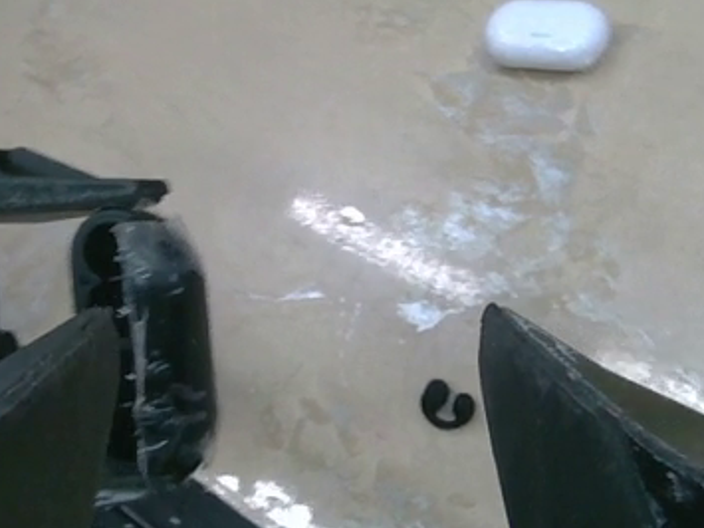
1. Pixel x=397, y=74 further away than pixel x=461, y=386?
yes
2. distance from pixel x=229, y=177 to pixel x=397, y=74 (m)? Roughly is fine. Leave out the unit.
0.12
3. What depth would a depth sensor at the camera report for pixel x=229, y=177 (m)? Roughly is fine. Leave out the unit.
0.48
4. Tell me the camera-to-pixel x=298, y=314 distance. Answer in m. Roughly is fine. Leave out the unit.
0.44
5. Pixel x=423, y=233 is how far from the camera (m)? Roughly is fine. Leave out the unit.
0.44
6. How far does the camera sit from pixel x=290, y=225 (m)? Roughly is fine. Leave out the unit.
0.46
